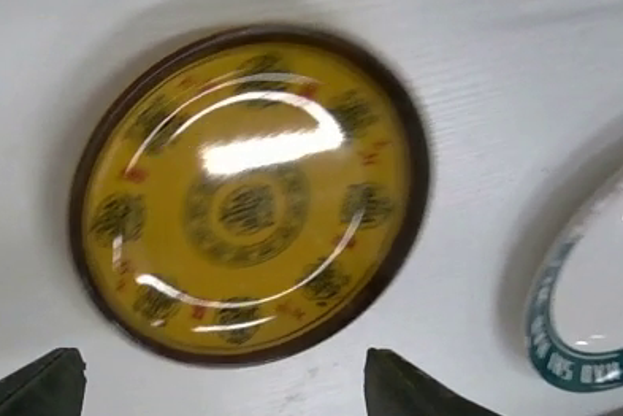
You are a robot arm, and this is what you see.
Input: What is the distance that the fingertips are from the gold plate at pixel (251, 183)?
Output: about 11.9 cm
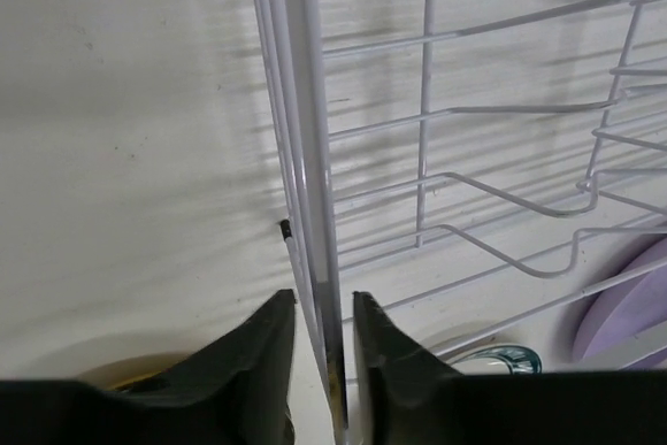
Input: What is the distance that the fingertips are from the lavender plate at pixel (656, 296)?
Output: about 44.0 cm
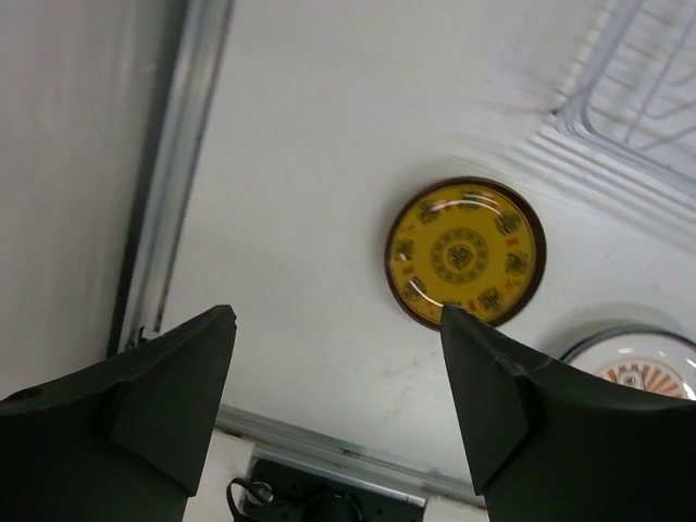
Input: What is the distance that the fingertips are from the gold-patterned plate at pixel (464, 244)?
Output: about 28.6 cm
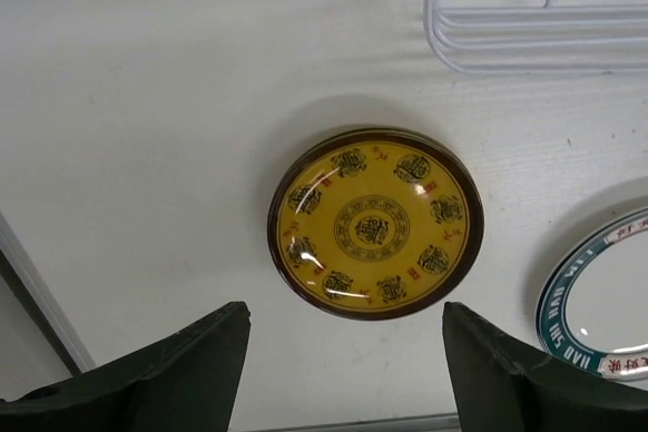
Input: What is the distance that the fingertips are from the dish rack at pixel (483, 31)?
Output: about 21.1 cm
